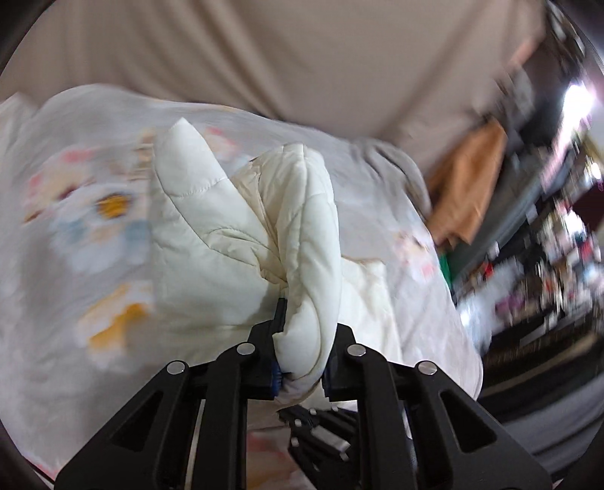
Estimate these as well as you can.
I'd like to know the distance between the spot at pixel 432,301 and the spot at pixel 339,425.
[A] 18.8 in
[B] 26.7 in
A
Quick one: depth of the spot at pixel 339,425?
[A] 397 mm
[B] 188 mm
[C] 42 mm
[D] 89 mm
B
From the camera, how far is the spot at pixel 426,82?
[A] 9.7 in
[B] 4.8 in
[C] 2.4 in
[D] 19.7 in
D
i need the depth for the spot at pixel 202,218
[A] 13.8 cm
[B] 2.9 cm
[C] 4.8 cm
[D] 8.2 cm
A
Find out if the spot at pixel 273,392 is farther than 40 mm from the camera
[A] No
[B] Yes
B
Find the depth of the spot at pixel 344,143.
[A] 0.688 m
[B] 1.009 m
A
